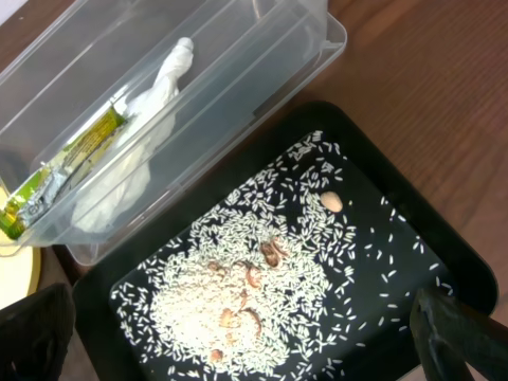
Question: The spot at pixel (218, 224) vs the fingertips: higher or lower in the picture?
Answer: Higher

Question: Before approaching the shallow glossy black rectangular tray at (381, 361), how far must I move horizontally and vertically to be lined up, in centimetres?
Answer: Right: 10.2 centimeters / down: 14.3 centimeters

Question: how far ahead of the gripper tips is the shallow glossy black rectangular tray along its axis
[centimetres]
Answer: 10.0 centimeters

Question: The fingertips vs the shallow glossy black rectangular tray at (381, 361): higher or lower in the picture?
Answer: Higher

